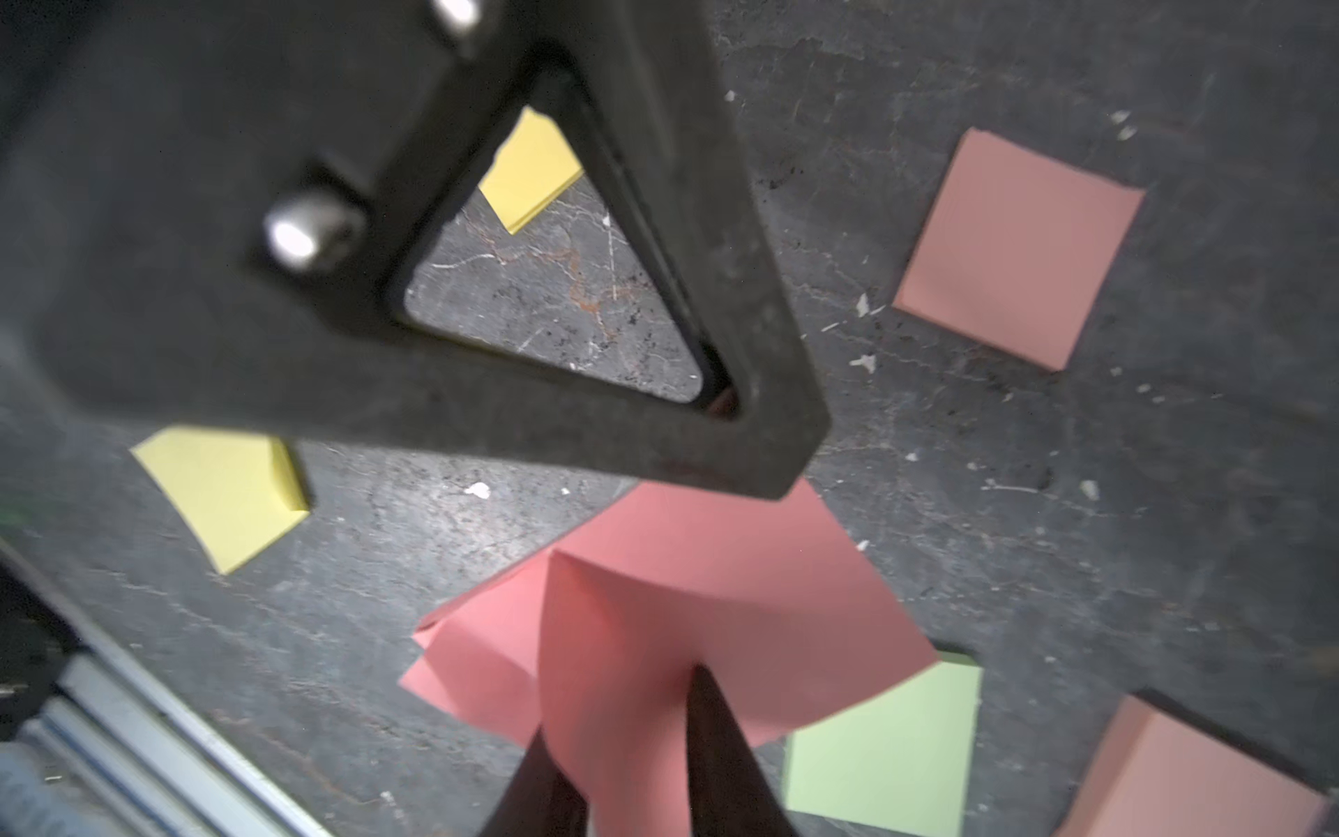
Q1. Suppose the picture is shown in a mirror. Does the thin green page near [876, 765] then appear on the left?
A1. Yes.

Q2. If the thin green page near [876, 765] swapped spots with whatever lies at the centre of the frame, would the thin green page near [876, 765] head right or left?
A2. Left.

